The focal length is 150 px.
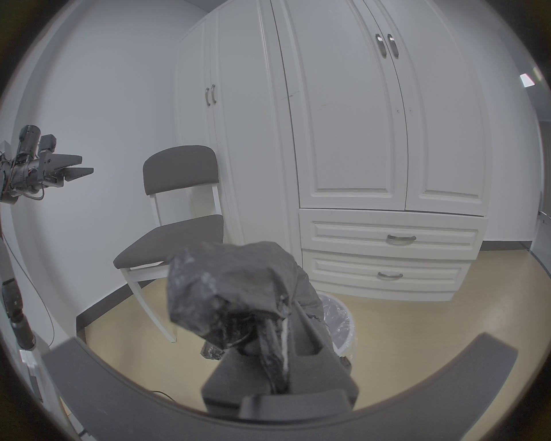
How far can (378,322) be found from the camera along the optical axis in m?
0.471

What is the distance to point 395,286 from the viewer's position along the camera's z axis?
1.695 ft

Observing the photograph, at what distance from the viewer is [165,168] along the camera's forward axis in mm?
594

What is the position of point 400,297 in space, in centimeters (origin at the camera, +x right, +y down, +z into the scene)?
(58.7, 35.9, 52.2)

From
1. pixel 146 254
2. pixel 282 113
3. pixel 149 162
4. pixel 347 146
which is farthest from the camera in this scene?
pixel 149 162

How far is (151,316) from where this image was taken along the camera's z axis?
0.400 meters

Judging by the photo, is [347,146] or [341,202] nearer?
[347,146]

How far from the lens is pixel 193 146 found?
2.056 ft

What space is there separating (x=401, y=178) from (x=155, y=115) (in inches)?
60.43

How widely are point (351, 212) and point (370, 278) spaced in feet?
1.056

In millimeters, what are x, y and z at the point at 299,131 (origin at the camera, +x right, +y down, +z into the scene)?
(89, -329, 496)

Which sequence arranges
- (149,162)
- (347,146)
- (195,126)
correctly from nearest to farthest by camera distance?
(347,146)
(149,162)
(195,126)

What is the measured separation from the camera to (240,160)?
650 mm

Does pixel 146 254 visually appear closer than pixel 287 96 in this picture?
Yes

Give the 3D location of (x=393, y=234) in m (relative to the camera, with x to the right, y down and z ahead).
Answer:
(0.426, 0.050, 0.452)

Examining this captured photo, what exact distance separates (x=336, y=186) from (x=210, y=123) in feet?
2.252

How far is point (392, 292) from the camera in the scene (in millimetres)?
536

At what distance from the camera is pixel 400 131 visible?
347 mm

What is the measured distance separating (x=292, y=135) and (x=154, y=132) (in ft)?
3.507

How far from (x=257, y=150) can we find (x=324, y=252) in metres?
0.524

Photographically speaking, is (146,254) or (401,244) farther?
(401,244)

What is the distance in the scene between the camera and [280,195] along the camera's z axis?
0.624m

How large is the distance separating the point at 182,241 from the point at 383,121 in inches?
29.66
